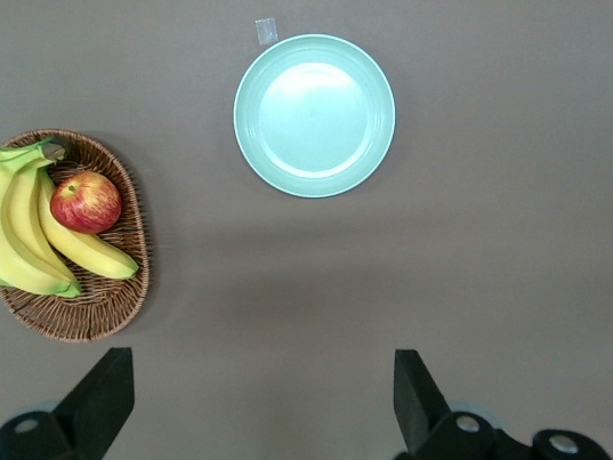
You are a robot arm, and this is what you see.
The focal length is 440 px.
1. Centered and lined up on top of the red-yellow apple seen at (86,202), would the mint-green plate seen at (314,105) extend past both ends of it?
yes
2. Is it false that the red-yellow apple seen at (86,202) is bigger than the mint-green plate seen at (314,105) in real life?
yes
